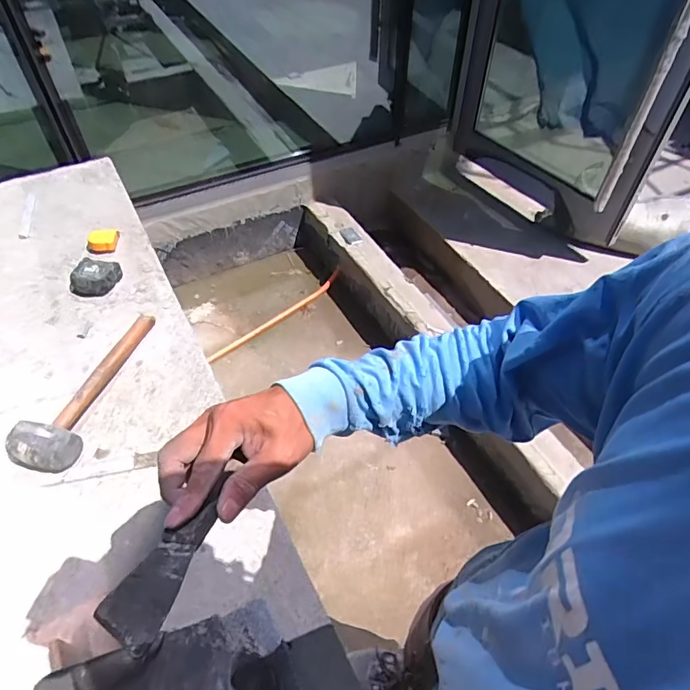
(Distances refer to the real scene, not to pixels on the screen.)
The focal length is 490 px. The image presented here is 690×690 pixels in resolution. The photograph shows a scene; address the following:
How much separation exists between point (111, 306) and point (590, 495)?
998 millimetres

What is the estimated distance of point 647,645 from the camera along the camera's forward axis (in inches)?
7.62

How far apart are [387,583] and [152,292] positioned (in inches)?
38.26

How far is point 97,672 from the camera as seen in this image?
0.252 m

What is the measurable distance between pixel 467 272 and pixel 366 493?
3.749ft

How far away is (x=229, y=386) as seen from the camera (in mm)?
1799

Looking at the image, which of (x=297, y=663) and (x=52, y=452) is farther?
(x=52, y=452)

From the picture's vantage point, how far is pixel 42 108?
1.557 meters

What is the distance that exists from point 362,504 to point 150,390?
0.874 m

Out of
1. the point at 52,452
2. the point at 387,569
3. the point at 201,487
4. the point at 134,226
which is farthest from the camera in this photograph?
the point at 387,569

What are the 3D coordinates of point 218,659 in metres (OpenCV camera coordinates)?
(-0.069, 0.172, 0.266)

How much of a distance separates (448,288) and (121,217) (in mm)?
1470

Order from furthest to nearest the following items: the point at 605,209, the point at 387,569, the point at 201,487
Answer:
the point at 605,209, the point at 387,569, the point at 201,487

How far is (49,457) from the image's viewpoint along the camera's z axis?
2.392 ft

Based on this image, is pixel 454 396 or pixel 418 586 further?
pixel 418 586

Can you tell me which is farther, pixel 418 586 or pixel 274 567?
pixel 418 586

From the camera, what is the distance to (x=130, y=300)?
1.032 meters

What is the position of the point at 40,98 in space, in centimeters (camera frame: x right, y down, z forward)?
(-96.5, -78.2, 153.9)

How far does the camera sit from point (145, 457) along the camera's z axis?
779mm

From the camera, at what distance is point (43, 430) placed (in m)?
0.744

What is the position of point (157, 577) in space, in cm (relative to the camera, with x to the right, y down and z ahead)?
(-11.7, 14.5, 30.2)

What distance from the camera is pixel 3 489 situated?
2.473 feet

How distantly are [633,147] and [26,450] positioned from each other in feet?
6.055
